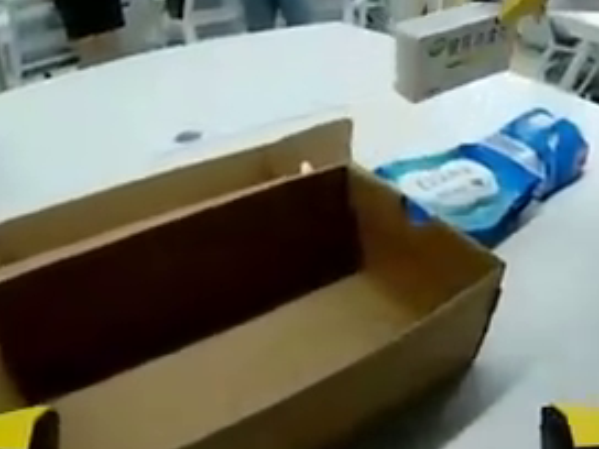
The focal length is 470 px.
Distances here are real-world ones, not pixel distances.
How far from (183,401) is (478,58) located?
1.125 ft

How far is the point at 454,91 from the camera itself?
764 mm

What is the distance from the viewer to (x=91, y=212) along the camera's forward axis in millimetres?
406

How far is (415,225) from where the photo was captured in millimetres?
309

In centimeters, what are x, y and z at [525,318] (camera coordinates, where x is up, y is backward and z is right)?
(-7.5, -33.2, 17.7)

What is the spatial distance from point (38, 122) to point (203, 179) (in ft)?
1.569

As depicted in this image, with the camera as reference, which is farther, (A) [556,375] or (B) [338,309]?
(B) [338,309]

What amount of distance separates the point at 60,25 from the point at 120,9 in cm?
49.2

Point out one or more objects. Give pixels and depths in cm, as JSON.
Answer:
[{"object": "shoe box", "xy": [221, 324], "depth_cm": 33.6}, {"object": "blue soft pack", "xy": [489, 174], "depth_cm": 45.7}]

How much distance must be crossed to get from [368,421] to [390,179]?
0.848ft

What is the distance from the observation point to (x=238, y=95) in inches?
29.93

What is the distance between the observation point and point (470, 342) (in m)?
0.269

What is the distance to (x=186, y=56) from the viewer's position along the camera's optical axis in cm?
101.8

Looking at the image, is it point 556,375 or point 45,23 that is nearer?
point 556,375

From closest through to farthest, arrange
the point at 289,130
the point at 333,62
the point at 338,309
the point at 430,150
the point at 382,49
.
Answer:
the point at 338,309, the point at 430,150, the point at 289,130, the point at 333,62, the point at 382,49

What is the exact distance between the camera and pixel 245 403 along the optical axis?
0.916 feet

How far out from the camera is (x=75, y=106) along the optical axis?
776 mm

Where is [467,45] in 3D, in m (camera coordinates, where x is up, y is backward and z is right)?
(0.141, -0.333, 0.134)
